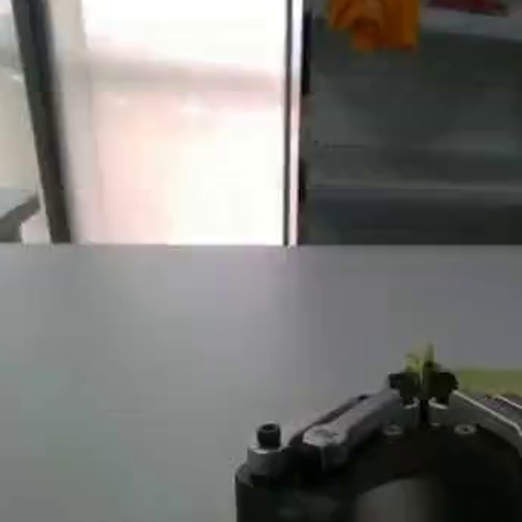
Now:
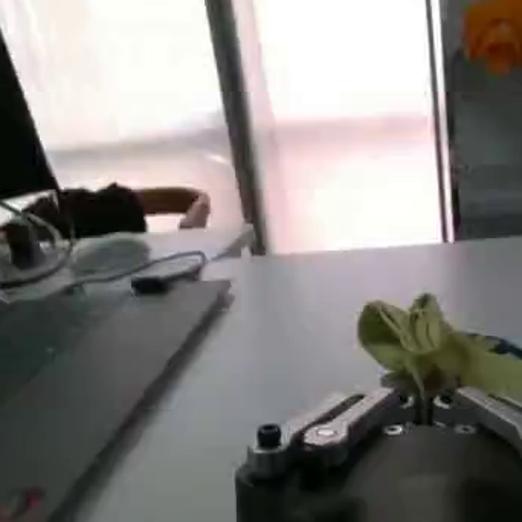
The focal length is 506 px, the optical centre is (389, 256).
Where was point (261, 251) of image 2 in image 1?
[61, 204]
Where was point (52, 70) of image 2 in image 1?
out of view
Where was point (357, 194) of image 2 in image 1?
[189, 153]
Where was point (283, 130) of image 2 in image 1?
[98, 61]
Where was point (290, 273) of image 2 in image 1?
[82, 275]
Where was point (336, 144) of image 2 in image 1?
[167, 91]
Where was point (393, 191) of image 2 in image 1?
[230, 155]
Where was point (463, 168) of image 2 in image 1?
[312, 144]
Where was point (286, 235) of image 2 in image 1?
[95, 189]
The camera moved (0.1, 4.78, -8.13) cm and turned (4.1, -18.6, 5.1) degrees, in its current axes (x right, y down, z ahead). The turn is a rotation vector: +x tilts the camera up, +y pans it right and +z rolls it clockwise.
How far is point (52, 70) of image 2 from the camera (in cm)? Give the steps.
Match in image 1: out of view, so can't triangulate
Estimated depth ≈ 175.4 cm
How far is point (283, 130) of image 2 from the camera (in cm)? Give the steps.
Match in image 1: (98, 61)
Lens distortion: small
Without the rotation = (98, 61) rotated by (-4.1, 18.6, -5.1) degrees = (280, 138)
Disparity in y = 138 − 130 = 8 px, too small to triangulate
Estimated depth ≈ 173.9 cm
